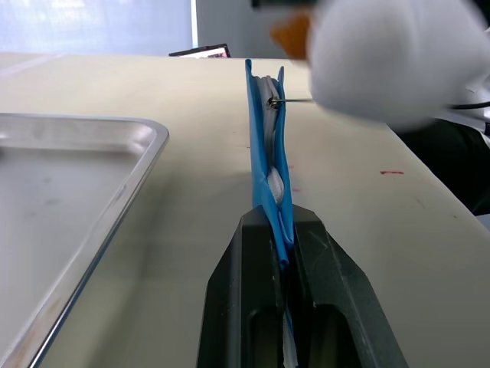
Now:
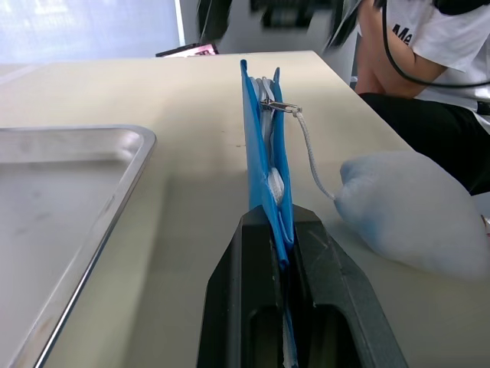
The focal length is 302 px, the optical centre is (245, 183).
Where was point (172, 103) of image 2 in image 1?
[185, 101]
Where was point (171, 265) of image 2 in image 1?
[179, 258]
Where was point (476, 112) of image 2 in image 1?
[484, 133]
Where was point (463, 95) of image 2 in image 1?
[473, 115]
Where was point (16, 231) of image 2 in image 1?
[25, 215]
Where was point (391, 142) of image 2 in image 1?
[401, 154]
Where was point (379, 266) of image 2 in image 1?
[386, 273]
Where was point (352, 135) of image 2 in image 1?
[362, 144]
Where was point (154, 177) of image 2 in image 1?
[164, 171]
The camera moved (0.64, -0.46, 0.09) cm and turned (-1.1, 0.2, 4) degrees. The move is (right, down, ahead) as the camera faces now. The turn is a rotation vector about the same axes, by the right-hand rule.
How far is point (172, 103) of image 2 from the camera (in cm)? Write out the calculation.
Same point in image 1: (185, 101)
Lens distortion: small
With the camera's turn undone = (185, 101) rotated by (1.1, -0.2, -4) degrees = (178, 99)
Parallax in x = 178 - 172 = 6 px, too small to triangulate
Depth ≈ 40.1 cm
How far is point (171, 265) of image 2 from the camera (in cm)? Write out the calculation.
Same point in image 1: (179, 258)
Lens distortion: small
With the camera's turn undone = (179, 258) rotated by (1.1, -0.2, -4) degrees = (183, 256)
Parallax in x = 183 - 171 = 12 px
Pixels from centre = 183 - 245 = -62 px
Depth = (focal length * move right - pixels from centre * move ahead) / parallax = (302 * 0.64 - (-62) * 0.09) / 12 = (193.28 - (-5.58)) / 12 = 198.86 / 12 = 16.6 cm
